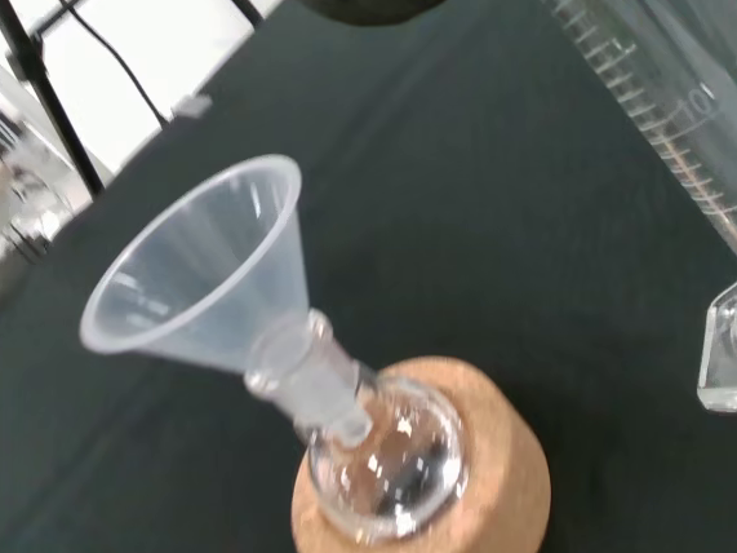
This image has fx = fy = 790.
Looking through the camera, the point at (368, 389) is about 22.7 centimetres away.
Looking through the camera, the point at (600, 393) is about 26.2 centimetres away.
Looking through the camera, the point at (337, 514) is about 23.9 centimetres away.
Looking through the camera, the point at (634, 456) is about 24.1 centimetres away.
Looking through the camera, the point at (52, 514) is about 38.4 centimetres away.
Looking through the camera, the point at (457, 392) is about 25.3 centimetres away.
